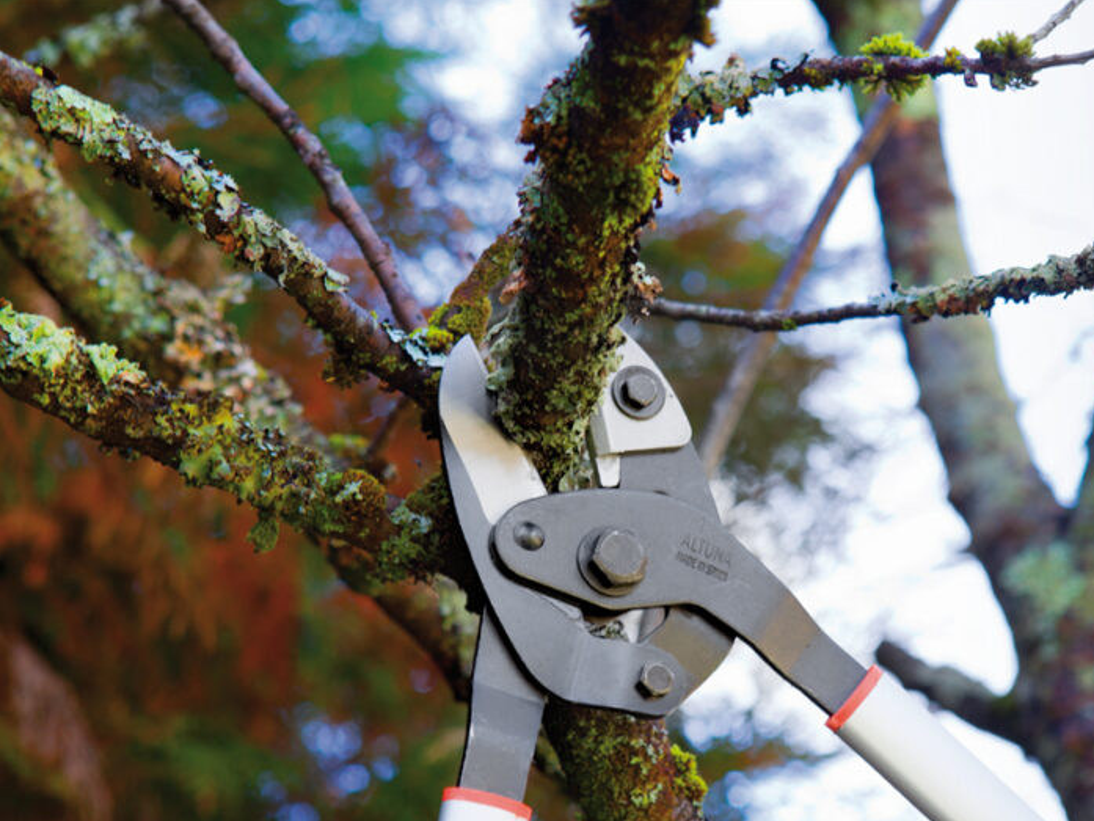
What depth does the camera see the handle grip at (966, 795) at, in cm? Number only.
59.6

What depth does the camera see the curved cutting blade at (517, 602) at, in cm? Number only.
60.1

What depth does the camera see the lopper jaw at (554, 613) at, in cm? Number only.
60.5

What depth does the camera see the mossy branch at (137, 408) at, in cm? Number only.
58.3

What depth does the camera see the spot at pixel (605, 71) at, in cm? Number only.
48.2

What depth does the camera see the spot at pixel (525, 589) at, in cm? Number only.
60.5

